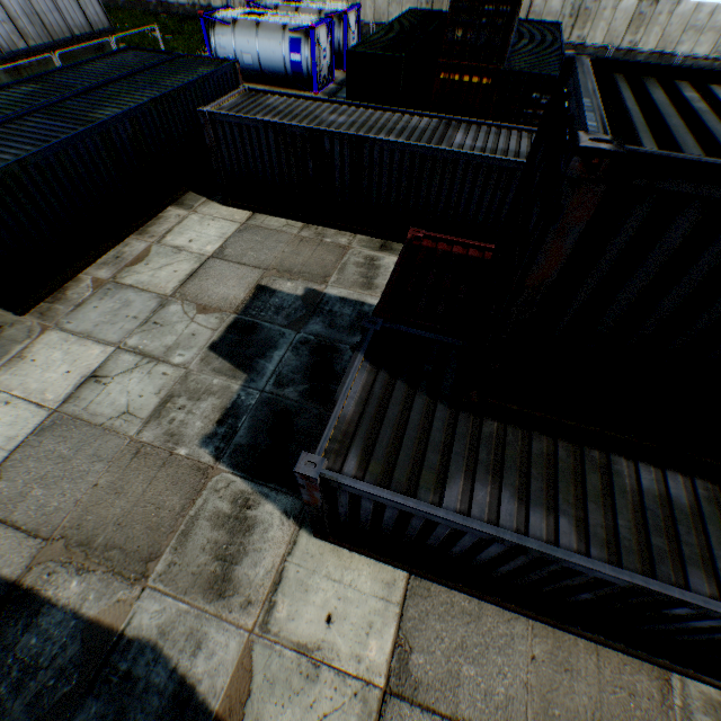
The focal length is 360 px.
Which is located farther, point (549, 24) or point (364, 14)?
point (364, 14)

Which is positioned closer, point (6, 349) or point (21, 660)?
point (21, 660)

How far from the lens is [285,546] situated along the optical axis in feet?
20.4

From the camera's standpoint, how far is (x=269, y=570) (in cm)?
598

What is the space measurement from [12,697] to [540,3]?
4268 cm

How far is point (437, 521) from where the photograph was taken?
383cm

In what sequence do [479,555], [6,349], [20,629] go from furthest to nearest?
[6,349] > [20,629] > [479,555]

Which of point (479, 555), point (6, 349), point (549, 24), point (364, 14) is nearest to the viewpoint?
point (479, 555)

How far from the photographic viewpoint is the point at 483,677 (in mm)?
5215

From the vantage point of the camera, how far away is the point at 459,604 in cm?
576

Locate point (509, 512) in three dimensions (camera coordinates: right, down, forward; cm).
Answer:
(160, 162, 387)

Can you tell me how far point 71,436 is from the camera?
7.37 metres

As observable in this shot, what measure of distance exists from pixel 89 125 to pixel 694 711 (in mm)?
17235

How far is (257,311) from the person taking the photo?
32.1 ft

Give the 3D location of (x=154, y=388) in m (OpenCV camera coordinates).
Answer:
(-4.65, 0.62, 8.16)

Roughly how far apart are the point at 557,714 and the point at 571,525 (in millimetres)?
3422

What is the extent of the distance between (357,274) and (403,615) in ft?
27.8

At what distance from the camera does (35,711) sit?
192 inches

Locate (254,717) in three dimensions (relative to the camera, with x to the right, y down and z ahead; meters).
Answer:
(-1.45, 4.84, 4.89)

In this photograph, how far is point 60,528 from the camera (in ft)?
20.6

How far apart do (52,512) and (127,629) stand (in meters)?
2.62

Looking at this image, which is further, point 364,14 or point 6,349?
point 364,14

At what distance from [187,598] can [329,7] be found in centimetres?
3138
